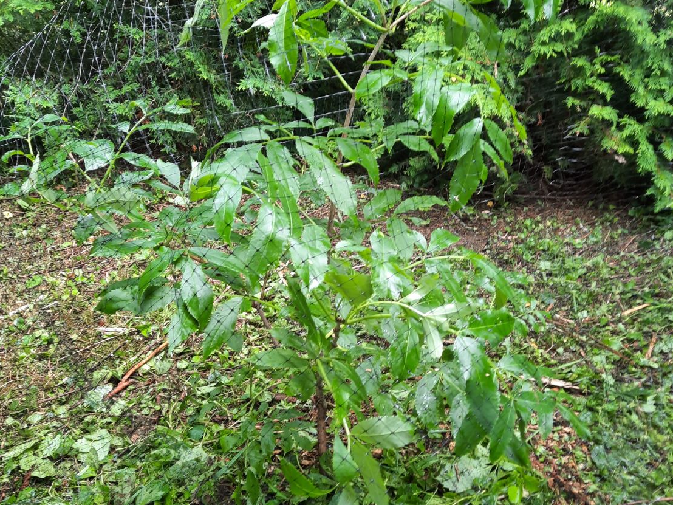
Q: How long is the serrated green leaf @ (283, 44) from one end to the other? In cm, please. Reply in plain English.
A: around 12.1 centimeters
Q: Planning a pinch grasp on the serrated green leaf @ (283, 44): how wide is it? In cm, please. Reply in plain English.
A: I'd estimate 4.3 centimeters.
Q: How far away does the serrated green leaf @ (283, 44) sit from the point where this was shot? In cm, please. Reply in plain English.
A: Roughly 97.1 centimeters.
